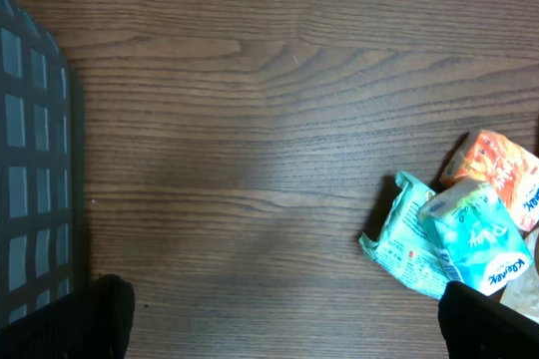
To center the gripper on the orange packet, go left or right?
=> right
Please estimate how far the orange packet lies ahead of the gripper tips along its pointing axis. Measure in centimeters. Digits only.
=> 16.2
